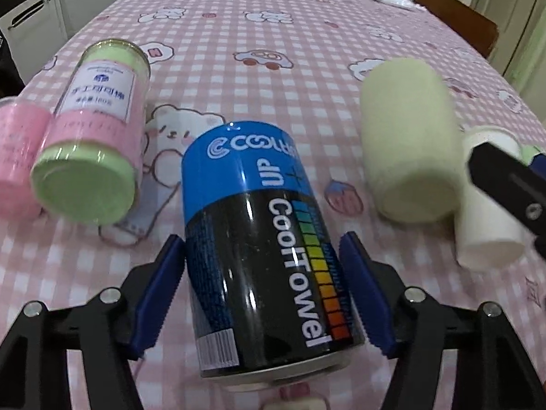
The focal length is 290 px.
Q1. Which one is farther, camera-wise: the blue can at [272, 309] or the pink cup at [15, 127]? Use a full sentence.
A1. Measured from the camera, the farther of the blue can at [272, 309] and the pink cup at [15, 127] is the pink cup.

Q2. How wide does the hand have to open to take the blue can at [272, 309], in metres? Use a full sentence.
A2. To grasp the blue can at [272, 309], the gripper must open about 0.057 m.

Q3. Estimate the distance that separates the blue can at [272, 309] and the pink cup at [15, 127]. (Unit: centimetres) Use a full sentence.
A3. In the real scene, the blue can at [272, 309] and the pink cup at [15, 127] are separated by 18.8 cm, point to point.

